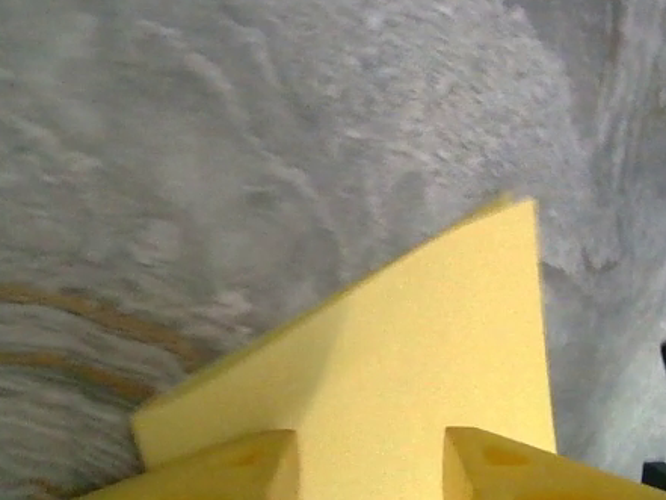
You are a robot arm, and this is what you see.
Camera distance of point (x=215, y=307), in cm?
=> Around 8.2 cm.
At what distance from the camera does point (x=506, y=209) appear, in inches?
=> It's roughly 5.5 in from the lens.
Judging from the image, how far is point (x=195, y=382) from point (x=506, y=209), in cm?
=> My estimate is 8.7 cm.
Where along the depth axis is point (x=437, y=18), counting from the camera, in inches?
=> 4.1 in from the camera.
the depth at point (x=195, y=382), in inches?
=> Maybe 3.3 in.
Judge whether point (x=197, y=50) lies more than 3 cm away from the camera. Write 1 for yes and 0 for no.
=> 1
